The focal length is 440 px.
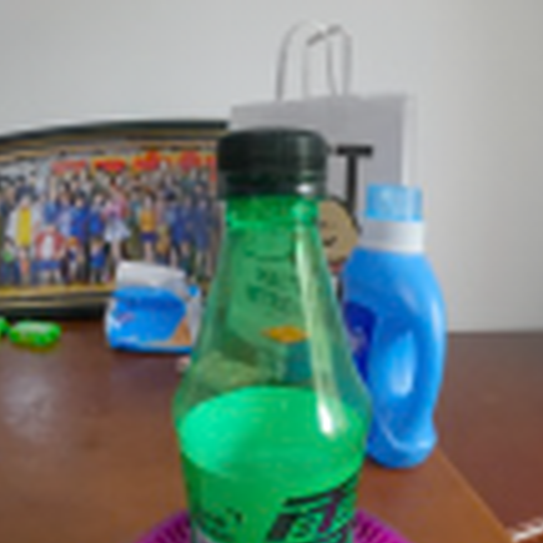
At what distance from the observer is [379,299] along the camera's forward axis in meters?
0.367

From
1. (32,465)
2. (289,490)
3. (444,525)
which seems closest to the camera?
(289,490)

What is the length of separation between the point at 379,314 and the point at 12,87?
824 mm

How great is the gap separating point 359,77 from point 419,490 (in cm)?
78.8

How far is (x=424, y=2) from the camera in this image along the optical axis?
0.829 metres

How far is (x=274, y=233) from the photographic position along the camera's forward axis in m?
0.101

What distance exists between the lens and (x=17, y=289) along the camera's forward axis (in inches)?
28.25

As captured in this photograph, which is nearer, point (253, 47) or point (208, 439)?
point (208, 439)

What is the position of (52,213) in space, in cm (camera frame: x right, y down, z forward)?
(-39.6, -11.8, 73.1)

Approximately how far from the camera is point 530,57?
35.20 inches

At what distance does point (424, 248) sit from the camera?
36.60 inches

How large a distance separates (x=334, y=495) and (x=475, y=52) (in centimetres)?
108.0

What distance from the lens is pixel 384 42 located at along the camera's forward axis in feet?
2.741

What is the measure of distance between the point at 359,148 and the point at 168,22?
21.23 inches

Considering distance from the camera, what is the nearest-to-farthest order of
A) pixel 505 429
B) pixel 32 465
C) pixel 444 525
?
1. pixel 444 525
2. pixel 32 465
3. pixel 505 429

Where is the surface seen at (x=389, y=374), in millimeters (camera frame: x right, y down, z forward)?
(105, 89, 372)

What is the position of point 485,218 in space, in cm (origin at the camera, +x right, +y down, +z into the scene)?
(49.7, -13.9, 94.5)

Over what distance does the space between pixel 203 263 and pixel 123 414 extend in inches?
15.43

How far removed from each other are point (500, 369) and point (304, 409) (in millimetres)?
810

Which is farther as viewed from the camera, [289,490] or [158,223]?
[158,223]

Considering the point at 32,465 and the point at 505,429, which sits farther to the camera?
the point at 505,429

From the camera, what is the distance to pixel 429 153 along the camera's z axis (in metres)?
0.894

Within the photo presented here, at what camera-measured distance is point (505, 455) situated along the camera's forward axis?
0.479 metres
